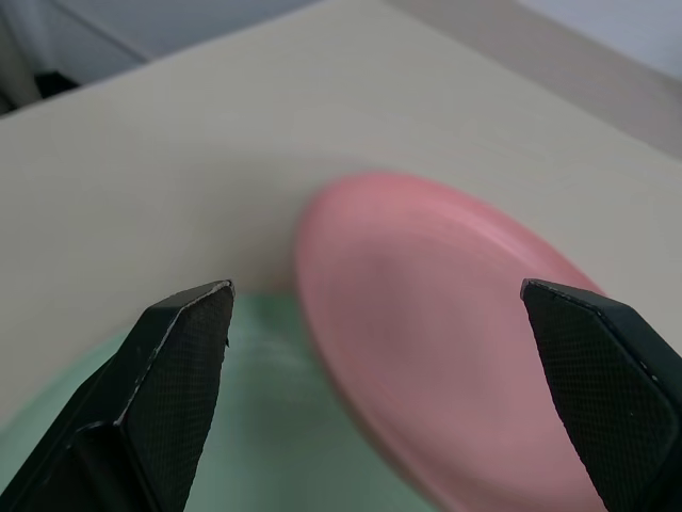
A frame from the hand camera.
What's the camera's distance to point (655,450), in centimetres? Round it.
6
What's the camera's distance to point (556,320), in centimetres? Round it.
9
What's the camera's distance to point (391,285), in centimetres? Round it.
22
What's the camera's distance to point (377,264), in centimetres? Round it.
22
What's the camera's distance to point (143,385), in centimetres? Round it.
6
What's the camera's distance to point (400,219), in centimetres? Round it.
25
